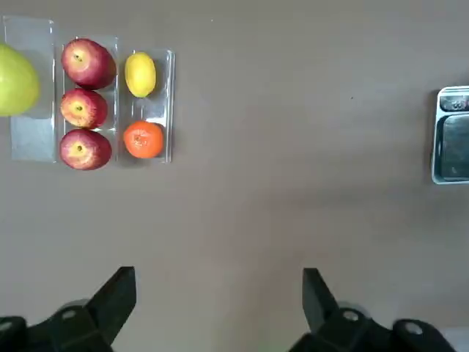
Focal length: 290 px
Q1. With left and right reversed by mistake, which of the lemon or the big yellow-green fruit at column 18, row 81 would be picked as 'the one on the left'?
A1. The lemon

Q2. Between the lemon and the big yellow-green fruit at column 18, row 81, which has the smaller pixel column number, counting from the image's left edge: the lemon or the big yellow-green fruit at column 18, row 81?
A2. The big yellow-green fruit

